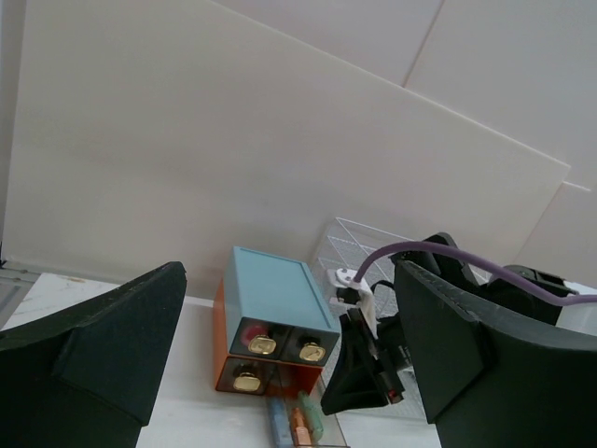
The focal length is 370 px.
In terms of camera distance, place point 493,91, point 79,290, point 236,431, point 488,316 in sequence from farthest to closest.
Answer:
point 493,91 → point 79,290 → point 236,431 → point 488,316

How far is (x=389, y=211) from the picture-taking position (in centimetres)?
84.1

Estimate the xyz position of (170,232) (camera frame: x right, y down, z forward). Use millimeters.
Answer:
(-265, 7, 736)

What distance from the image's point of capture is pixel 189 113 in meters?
0.658

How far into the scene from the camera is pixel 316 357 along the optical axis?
562 millimetres

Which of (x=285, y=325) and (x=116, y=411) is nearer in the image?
(x=116, y=411)

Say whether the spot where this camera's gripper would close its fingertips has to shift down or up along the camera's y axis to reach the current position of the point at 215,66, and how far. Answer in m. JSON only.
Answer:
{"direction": "up", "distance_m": 0.301}

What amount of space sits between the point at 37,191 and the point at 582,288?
0.820 m

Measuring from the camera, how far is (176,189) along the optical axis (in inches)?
27.74

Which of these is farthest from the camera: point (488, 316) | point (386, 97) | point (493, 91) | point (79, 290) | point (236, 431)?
point (493, 91)

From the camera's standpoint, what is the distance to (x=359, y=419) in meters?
0.623

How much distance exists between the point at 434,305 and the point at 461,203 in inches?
33.69

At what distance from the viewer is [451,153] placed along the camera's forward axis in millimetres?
818

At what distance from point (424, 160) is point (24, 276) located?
828 millimetres

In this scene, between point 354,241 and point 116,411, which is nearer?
point 116,411

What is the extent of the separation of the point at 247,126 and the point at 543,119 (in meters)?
0.685

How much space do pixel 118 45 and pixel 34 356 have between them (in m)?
0.665

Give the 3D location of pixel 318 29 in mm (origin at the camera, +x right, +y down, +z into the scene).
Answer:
(31, -362, 657)

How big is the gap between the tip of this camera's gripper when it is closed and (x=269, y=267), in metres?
0.549

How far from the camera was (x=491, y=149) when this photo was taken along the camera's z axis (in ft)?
2.753

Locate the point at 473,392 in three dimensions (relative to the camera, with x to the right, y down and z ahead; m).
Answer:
(0.038, 0.036, 0.080)

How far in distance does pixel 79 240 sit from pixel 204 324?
291mm

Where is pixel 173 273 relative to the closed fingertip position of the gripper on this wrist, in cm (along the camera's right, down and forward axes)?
(-4.2, 0.0, -1.3)

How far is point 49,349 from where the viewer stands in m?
0.070

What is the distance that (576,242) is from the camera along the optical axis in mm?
938

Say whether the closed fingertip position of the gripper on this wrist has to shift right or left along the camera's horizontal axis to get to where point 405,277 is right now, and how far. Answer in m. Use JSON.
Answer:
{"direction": "right", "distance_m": 0.044}

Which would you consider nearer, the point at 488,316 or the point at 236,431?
the point at 488,316
